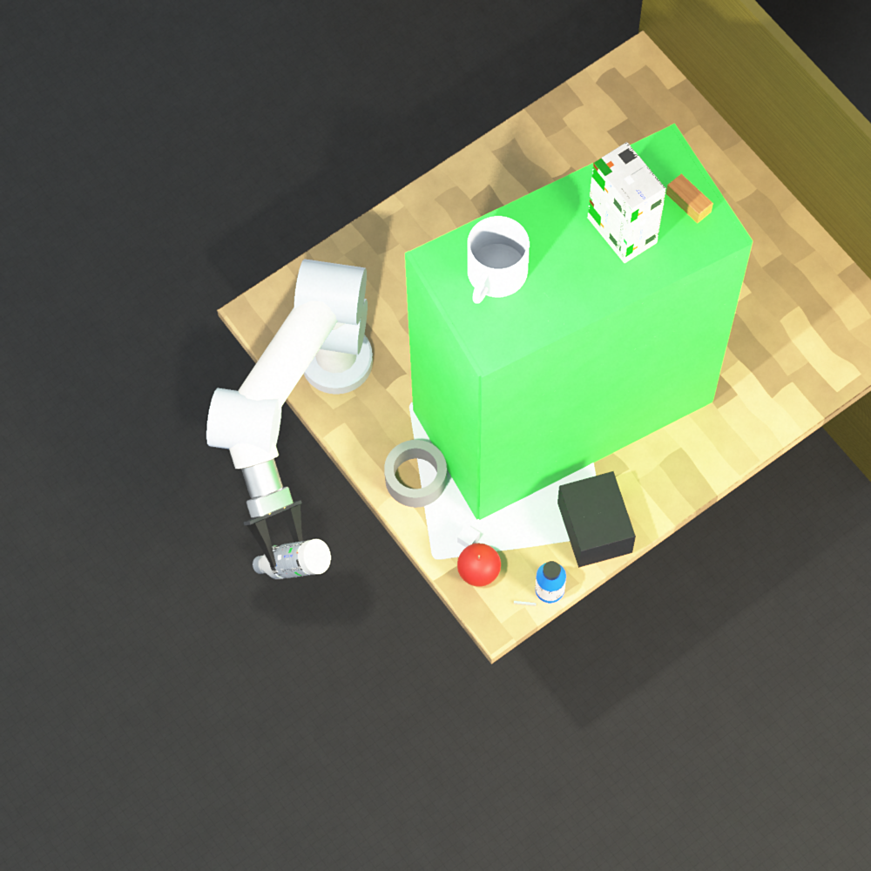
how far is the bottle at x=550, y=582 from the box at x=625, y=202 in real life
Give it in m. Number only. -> 0.78
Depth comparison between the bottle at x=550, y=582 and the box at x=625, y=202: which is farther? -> bottle
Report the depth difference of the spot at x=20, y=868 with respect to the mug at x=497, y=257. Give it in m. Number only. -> 0.93
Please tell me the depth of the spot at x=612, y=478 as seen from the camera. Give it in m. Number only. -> 3.94
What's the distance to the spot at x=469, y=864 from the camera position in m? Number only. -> 4.44
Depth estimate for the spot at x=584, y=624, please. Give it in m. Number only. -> 4.63
